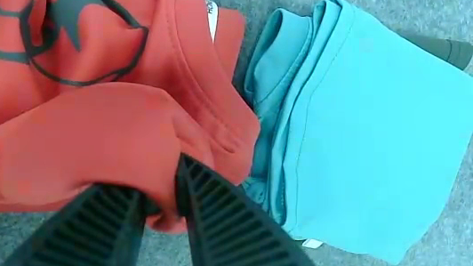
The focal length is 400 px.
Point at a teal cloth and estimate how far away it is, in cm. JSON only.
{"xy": [364, 115], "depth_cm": 25.4}
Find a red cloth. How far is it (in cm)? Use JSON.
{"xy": [75, 28], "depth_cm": 17.5}
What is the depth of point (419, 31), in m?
0.332
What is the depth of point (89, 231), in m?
0.093
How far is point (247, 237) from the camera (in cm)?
9.2
